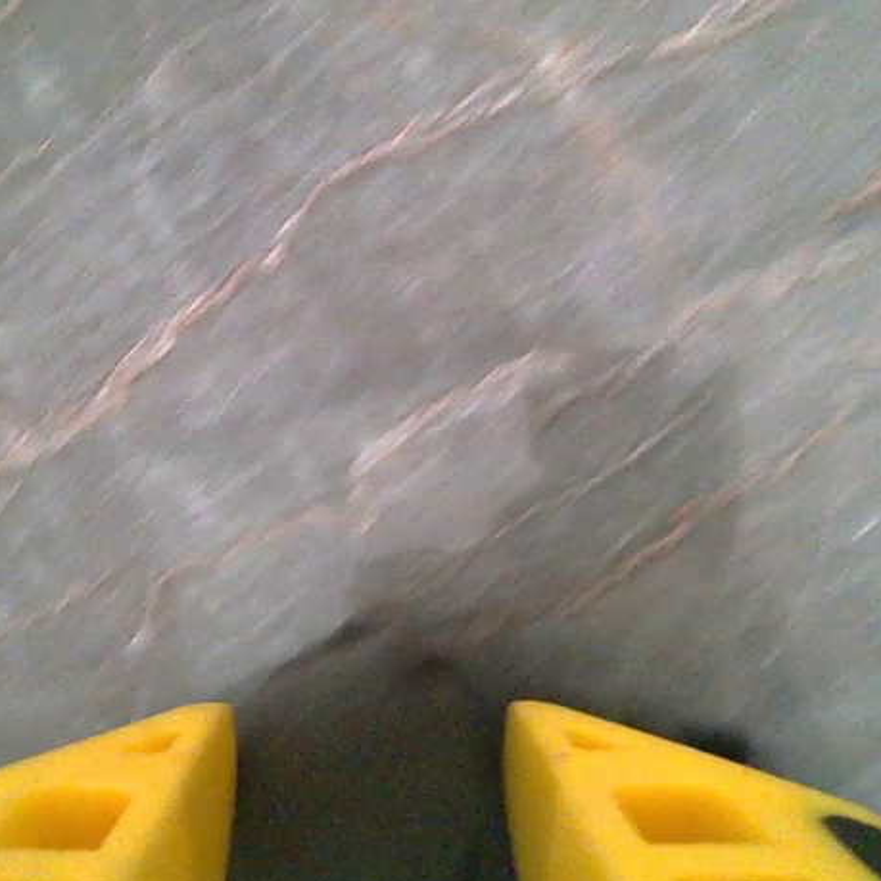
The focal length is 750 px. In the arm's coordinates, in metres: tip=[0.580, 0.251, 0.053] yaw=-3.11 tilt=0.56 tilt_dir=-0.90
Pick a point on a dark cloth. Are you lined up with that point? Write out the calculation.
Dark cloth: at (361, 807)
Where the gripper would land: (423, 681)
Gap right in the image: about -0.011 m
Gap up in the image: about -0.021 m
Image right, in the arm's axes = (cos(yaw), sin(yaw)) = (cos(-3.11), sin(-3.11)) = (-1.000, -0.032)
Image up, in the arm's axes = (-sin(yaw), cos(yaw)) = (0.032, -1.000)
Move = gap right * image right + gap up * image up = -0.011 * (-1.000, -0.032) + (-0.021) * (0.032, -1.000) = (0.010, 0.021) m
Goal = tip + move = (0.580, 0.251) + (0.010, 0.021) = (0.590, 0.272) m
Length of the move = sqrt(0.010^2 + 0.021^2) = 0.023 m
Lined up (within 0.02 m)? 0.023 >= 0.02, so no
